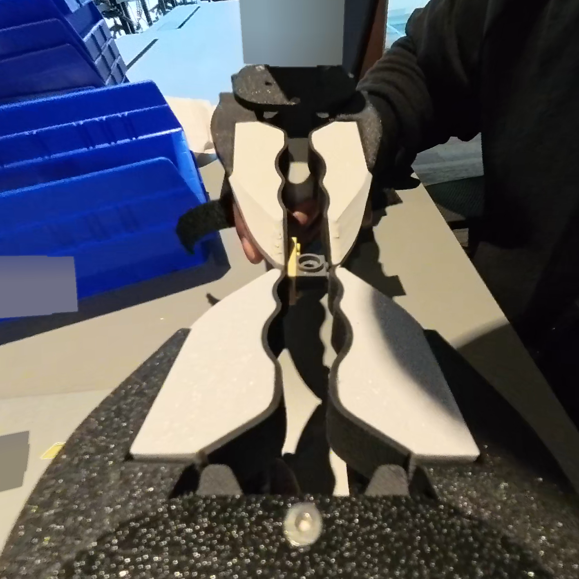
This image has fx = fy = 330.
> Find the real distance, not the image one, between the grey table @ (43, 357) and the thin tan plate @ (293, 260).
Roughly 222 millimetres in a straight line.
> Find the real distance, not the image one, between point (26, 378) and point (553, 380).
Roughly 358 millimetres in a straight line.
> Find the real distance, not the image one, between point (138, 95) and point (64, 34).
Roughly 197 millimetres in a straight line.
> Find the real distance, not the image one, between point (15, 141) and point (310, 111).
Roughly 346 millimetres in a straight line.
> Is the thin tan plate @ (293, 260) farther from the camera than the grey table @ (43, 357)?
No.
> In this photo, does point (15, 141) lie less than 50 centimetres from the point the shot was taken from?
Yes.
